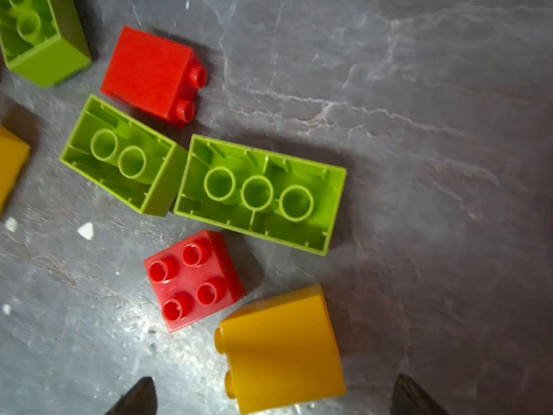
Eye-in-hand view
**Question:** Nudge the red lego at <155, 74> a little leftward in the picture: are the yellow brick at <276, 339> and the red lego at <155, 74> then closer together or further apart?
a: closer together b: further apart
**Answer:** b

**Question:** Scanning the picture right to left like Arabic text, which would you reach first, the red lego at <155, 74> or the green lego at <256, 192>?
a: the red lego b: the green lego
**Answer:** b

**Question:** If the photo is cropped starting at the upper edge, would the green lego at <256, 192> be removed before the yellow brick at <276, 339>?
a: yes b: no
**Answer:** a

